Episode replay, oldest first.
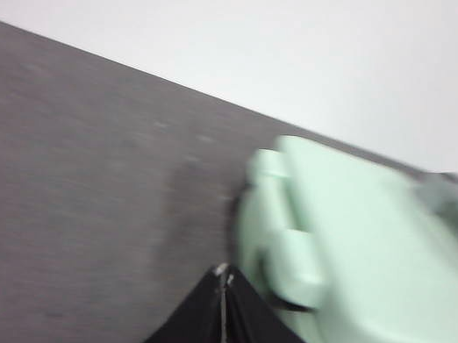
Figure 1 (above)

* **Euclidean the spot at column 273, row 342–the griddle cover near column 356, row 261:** 19.1 centimetres
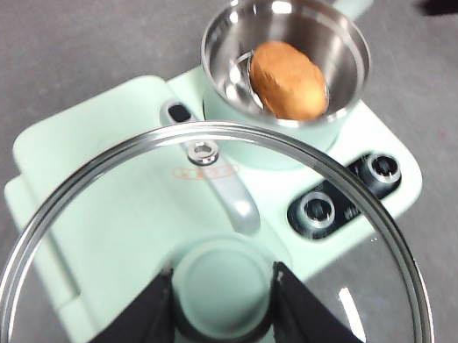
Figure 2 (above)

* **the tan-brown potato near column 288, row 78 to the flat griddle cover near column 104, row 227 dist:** 21.1 centimetres
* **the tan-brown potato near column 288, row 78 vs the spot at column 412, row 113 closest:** the tan-brown potato near column 288, row 78
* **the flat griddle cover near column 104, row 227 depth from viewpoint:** 33.9 centimetres
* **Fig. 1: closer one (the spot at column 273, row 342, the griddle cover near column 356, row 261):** the spot at column 273, row 342
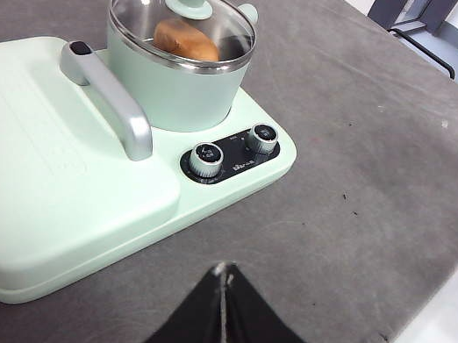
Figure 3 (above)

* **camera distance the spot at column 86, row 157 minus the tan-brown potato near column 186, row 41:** -7.9 centimetres
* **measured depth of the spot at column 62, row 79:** 39.8 centimetres
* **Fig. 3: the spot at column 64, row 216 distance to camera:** 30.1 centimetres
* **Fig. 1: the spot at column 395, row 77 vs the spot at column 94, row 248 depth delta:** 42.8 centimetres
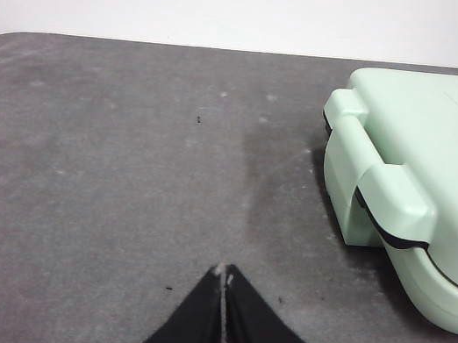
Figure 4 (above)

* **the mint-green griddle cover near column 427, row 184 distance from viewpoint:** 22.9 centimetres
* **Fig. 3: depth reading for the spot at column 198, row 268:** 40.3 centimetres
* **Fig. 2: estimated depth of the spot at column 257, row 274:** 10.9 centimetres
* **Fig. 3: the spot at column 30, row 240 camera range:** 28.2 centimetres
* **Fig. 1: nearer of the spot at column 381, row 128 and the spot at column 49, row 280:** the spot at column 49, row 280
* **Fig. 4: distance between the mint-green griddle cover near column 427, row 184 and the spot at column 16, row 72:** 50.8 centimetres
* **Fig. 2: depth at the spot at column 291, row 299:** 9.6 centimetres
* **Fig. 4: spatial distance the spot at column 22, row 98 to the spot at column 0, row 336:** 32.4 centimetres
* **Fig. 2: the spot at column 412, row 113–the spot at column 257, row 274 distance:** 48.8 centimetres
